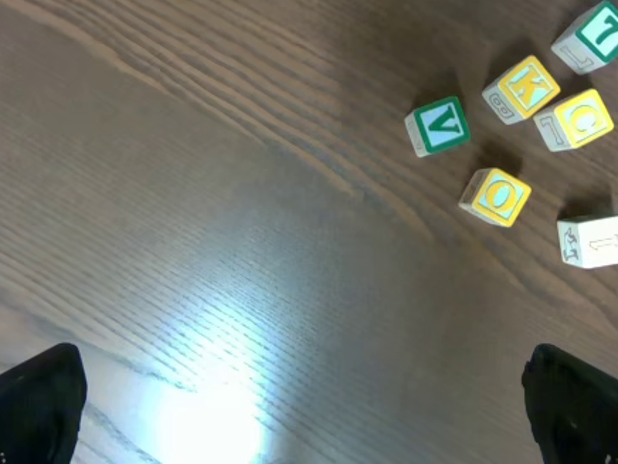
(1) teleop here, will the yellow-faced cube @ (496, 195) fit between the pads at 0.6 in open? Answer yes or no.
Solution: no
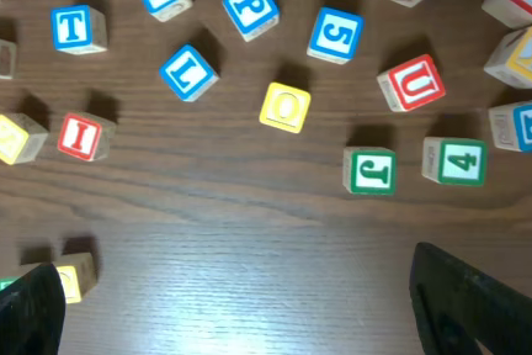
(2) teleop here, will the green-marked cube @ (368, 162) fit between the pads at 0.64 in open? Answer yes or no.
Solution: no
